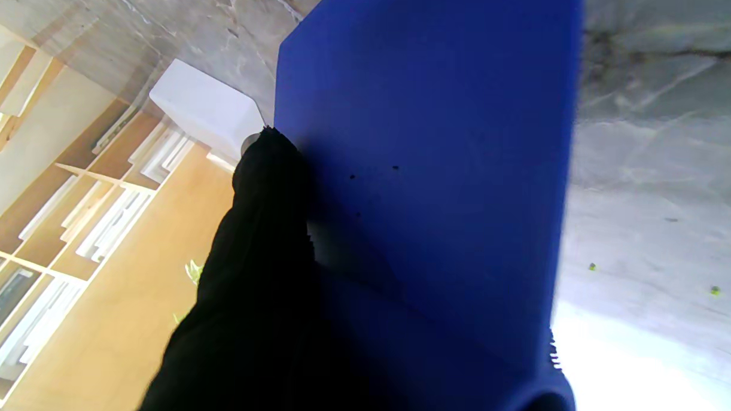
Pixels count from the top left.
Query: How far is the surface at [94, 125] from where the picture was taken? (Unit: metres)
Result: 0.407 m
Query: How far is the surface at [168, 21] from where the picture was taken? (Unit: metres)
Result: 0.162 m
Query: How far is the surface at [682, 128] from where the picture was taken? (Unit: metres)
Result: 0.080 m
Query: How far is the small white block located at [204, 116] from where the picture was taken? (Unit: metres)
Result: 0.197 m
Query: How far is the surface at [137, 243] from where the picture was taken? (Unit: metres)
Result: 0.399 m
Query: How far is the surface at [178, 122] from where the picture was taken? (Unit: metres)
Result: 0.217 m
